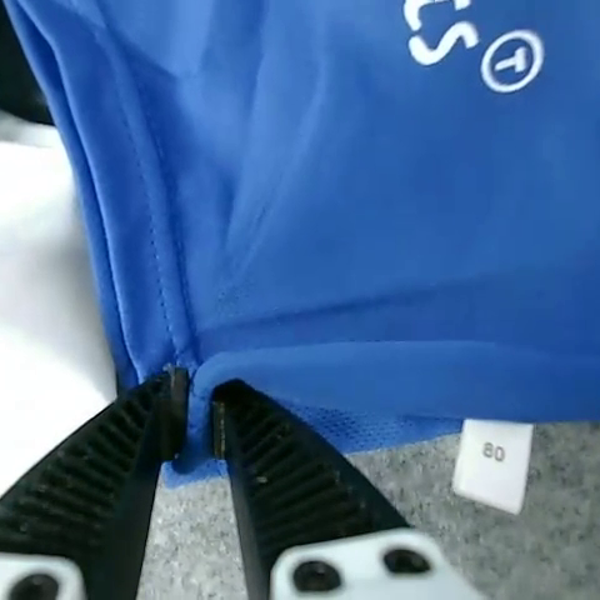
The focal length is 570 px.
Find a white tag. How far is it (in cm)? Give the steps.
Position in the image: (494, 466)
Opposite edges: (457, 459), (528, 470)
Apparent size = sqrt((528 - 457)**2 + (470 - 459)**2) = 72 px
True size ~ 1.8 cm
Depth = focal length * true size / apparent size = 570 * 1.8 / 72 = 14.2 cm
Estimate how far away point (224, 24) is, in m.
0.130
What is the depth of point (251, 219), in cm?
13.5
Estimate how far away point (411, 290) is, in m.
0.136
